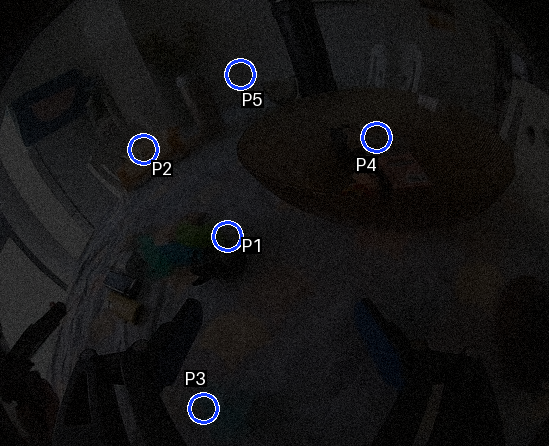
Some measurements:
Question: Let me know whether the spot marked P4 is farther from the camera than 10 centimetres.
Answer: yes

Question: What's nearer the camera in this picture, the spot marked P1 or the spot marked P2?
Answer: the spot marked P1

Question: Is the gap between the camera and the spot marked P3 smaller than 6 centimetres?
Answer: no

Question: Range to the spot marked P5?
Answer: approximately 73.5 centimetres

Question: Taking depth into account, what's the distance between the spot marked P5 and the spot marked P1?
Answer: approximately 93.7 centimetres

